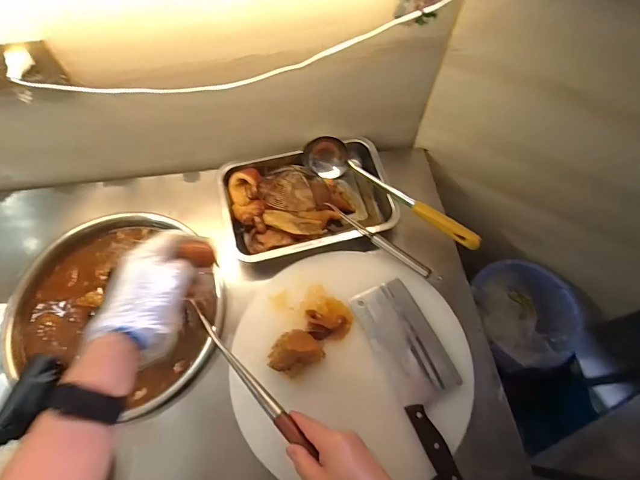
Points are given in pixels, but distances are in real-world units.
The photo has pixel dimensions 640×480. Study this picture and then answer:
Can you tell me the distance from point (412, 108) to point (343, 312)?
1.393 feet

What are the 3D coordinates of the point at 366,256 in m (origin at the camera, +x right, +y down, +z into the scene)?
(0.081, 0.029, 0.678)

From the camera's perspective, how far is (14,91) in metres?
0.554

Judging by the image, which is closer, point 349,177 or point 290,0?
point 290,0

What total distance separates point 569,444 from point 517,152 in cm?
90.4

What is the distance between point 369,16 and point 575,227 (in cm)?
89.9

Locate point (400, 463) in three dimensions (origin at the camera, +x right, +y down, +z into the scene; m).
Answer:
(0.111, 0.308, 0.534)

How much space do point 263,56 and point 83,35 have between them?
9.79 inches

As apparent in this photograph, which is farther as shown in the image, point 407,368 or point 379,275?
point 379,275

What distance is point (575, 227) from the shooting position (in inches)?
43.34

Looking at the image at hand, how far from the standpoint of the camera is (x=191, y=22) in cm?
56.1

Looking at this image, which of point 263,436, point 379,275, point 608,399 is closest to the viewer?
point 263,436

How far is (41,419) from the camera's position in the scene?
0.335 meters

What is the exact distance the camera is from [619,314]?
100.3cm

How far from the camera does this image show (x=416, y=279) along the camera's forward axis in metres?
0.650

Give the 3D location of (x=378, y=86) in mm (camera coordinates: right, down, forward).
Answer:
(117, -310, 781)

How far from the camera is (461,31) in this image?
59.2 cm

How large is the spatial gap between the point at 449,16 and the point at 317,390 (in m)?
0.591

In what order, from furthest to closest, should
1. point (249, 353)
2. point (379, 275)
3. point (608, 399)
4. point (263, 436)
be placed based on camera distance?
point (608, 399)
point (379, 275)
point (249, 353)
point (263, 436)

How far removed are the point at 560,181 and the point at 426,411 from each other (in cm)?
93.6

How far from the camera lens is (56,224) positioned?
100.9 centimetres

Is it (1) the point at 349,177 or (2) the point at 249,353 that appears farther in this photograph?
(1) the point at 349,177

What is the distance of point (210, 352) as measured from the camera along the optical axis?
0.610m
